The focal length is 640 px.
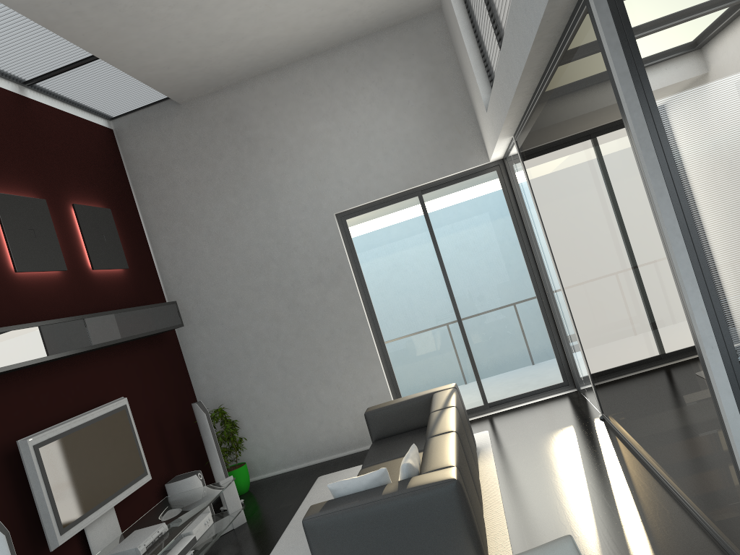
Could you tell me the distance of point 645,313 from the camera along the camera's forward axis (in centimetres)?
330

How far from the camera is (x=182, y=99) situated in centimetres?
743

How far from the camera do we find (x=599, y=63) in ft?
9.09

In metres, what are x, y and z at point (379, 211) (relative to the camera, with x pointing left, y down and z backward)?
(-0.11, -0.76, -7.40)

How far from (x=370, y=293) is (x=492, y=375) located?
168 centimetres

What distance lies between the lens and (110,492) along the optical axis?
5.21 metres

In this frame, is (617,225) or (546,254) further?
(546,254)

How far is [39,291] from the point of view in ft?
17.8

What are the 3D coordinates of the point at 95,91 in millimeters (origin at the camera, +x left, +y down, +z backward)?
(2885, -1958, -6742)

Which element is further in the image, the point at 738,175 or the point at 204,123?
the point at 204,123

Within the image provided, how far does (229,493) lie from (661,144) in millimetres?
4982

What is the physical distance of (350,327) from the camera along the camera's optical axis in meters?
7.38

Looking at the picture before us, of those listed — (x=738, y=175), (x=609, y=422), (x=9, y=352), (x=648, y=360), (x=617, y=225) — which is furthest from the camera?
(x=609, y=422)

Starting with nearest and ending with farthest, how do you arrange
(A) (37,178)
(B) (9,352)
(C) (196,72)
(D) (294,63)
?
(B) (9,352) < (A) (37,178) < (C) (196,72) < (D) (294,63)

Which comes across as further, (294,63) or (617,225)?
(294,63)

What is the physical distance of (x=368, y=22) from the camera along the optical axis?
6915mm

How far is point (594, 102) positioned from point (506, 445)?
3747mm

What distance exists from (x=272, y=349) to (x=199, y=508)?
2386mm

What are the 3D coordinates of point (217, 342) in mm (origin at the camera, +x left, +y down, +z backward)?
(1802, 766, -7592)

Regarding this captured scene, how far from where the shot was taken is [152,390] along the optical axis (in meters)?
6.72

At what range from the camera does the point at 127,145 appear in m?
7.66

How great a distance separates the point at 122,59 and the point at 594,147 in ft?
15.1

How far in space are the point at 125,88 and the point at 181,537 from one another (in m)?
4.60
